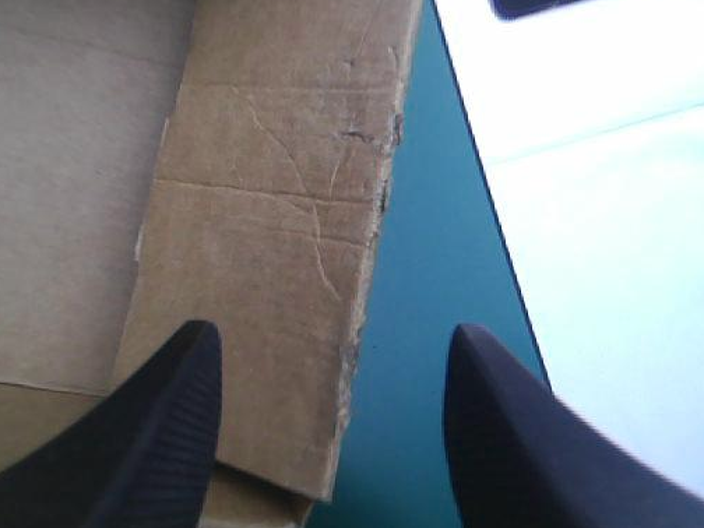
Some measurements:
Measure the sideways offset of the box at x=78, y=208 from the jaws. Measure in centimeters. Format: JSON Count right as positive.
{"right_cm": -11.4}
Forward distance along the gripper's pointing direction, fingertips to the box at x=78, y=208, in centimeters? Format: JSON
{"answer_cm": 18.6}
